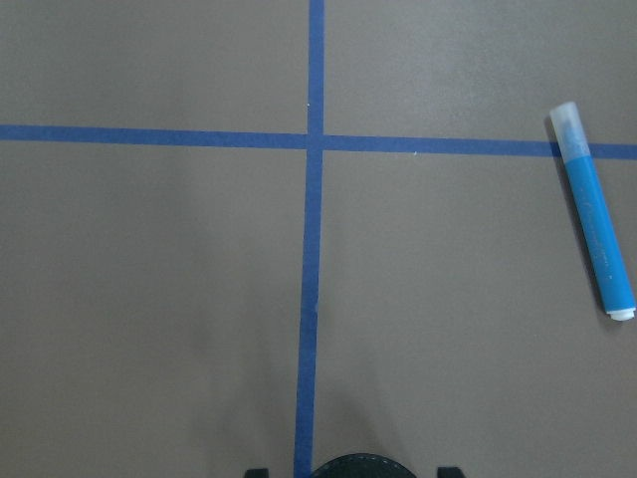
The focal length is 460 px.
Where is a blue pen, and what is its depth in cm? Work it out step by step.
Location: (613, 283)
Endpoints: (563, 103), (624, 319)
Span in the image = √((624 - 563)² + (319 - 103)²) = 224 px
Actual span ≈ 13.3 cm
Depth = focal length · actual span / span in the image = 460 · 13.3 / 224 = 27.3 cm
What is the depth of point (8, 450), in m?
0.254
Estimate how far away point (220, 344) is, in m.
0.266
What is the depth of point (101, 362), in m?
0.264
